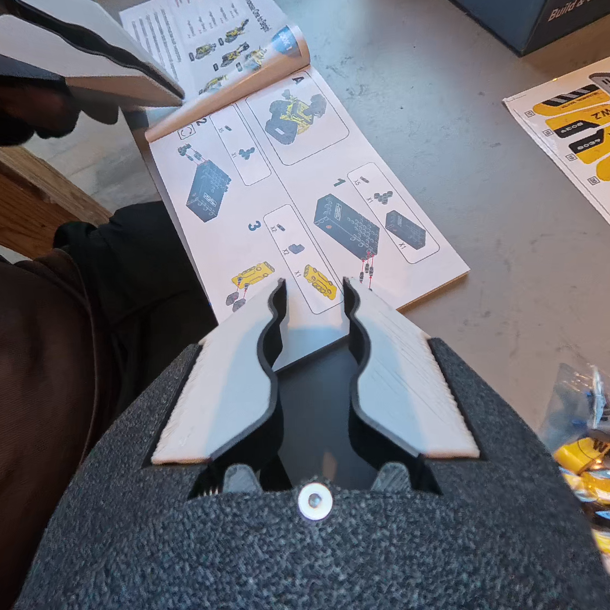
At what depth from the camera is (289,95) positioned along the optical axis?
0.22m

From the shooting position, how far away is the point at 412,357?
8.7 centimetres

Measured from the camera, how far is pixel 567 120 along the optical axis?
0.552 ft

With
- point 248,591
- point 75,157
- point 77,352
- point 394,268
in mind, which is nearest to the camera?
point 248,591

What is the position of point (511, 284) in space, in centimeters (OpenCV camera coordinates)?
(10.4, -1.0, 14.2)

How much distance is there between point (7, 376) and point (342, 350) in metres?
0.22

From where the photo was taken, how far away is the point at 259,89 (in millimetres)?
222

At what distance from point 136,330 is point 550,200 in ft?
1.07

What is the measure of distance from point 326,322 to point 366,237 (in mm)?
54

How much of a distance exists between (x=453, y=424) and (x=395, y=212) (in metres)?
0.13

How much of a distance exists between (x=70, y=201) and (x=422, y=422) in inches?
42.28

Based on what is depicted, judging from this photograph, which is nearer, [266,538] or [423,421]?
[266,538]

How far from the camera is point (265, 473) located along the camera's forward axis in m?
0.14

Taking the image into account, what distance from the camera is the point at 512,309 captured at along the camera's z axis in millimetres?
138

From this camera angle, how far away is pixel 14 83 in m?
0.18

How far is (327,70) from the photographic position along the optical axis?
0.22m

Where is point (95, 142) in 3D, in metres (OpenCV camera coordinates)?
(-0.888, -0.692, 1.338)

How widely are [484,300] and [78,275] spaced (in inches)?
14.02

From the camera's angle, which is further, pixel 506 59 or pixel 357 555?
pixel 506 59

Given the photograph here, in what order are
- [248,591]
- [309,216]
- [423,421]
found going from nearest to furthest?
[248,591]
[423,421]
[309,216]

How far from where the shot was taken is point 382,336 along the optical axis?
0.315 feet

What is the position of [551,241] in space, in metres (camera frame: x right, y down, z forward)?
(0.127, -0.032, 0.146)

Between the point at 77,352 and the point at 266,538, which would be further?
the point at 77,352
